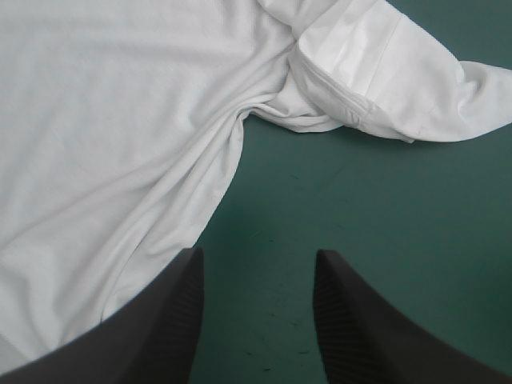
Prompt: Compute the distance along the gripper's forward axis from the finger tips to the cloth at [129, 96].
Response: About 21.6 cm

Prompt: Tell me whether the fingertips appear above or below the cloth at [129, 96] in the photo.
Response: Below

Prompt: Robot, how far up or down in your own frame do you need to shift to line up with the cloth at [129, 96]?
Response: 1.8 cm up

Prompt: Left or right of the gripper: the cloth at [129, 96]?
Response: Left

